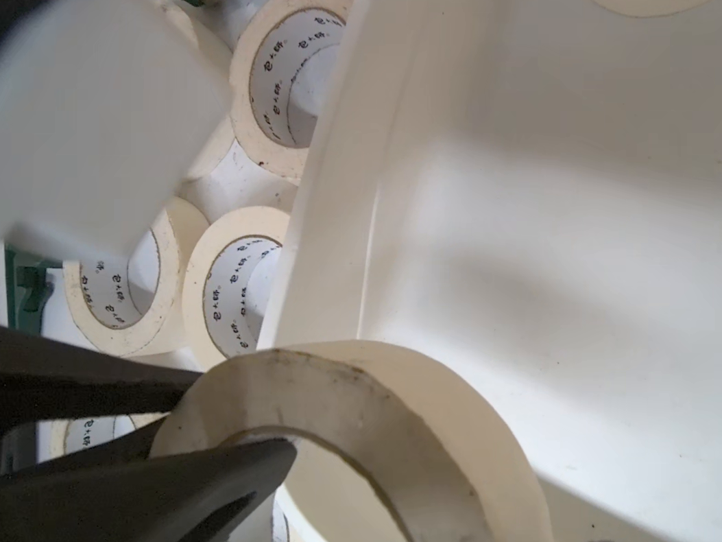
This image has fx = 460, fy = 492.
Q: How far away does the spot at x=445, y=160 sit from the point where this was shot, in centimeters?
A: 28.9 cm
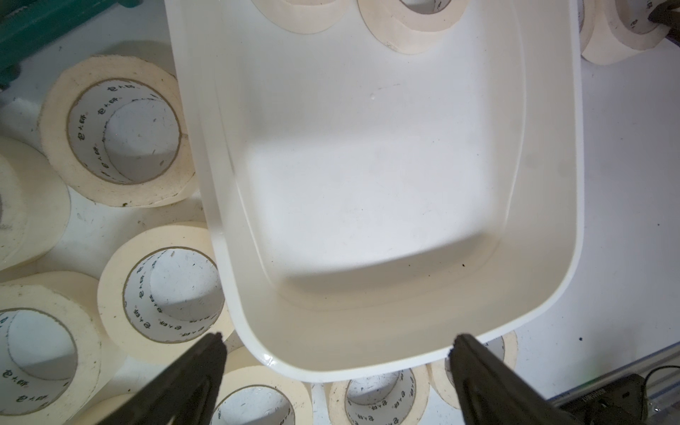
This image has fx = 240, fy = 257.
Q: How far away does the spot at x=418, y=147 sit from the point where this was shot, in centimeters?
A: 28.0 cm
